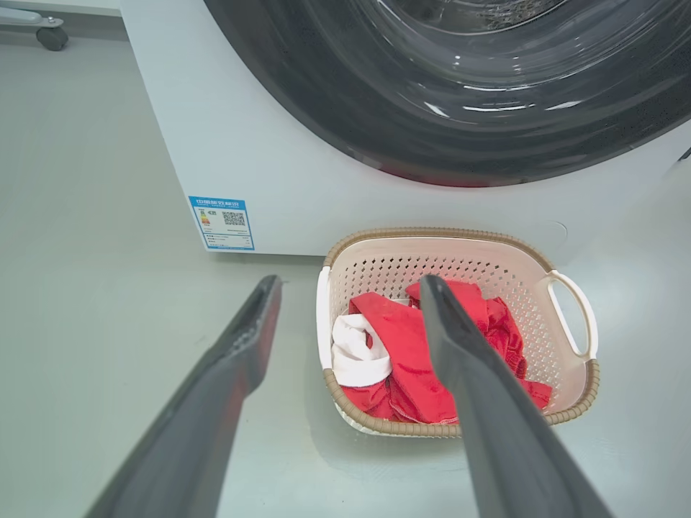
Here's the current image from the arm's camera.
**Question:** From the camera's point of view, is pixel (607, 94) or the basket at (463, 248) farther away?
**Answer:** basket at (463, 248)

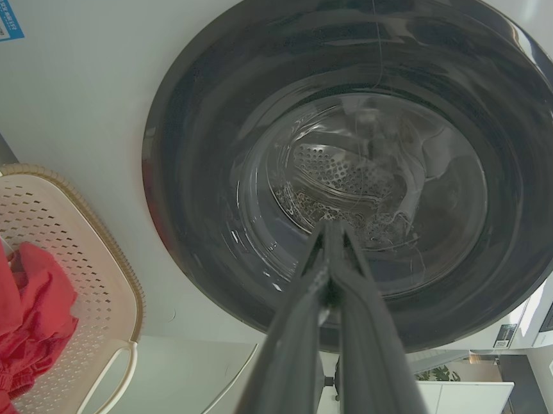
**Question:** From the camera's point of view, is the basket at (64, 243) or pixel (377, 103) farther away?
**Answer:** basket at (64, 243)

